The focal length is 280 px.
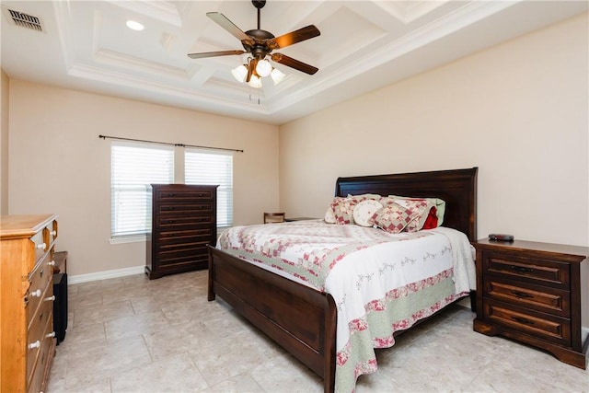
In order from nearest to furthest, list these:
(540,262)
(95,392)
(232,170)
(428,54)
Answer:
1. (95,392)
2. (540,262)
3. (428,54)
4. (232,170)

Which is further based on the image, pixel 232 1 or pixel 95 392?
pixel 232 1

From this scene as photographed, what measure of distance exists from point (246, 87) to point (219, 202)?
207cm

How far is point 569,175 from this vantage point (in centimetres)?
234

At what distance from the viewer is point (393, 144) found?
3689 millimetres

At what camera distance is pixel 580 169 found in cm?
229

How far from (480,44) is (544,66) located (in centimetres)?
57

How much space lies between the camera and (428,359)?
203cm

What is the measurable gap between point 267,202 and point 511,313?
426cm

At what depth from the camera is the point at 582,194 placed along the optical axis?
2275mm

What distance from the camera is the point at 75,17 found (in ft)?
8.14

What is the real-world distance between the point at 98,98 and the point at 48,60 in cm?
102

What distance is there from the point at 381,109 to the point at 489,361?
9.82 ft

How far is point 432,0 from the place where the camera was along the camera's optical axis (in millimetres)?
2385

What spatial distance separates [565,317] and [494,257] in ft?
1.81

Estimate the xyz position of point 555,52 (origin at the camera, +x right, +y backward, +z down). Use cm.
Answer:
(225, -242, -124)

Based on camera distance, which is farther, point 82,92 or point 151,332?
point 82,92

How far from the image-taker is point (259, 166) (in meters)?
5.64

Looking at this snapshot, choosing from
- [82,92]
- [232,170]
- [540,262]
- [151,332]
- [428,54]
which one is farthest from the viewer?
[232,170]

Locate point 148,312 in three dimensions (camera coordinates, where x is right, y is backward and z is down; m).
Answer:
(-1.50, -2.87, 1.19)

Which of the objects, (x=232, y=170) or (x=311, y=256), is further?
(x=232, y=170)

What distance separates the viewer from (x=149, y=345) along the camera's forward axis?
7.39 feet

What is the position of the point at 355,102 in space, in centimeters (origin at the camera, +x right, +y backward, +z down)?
(91, -417, -140)
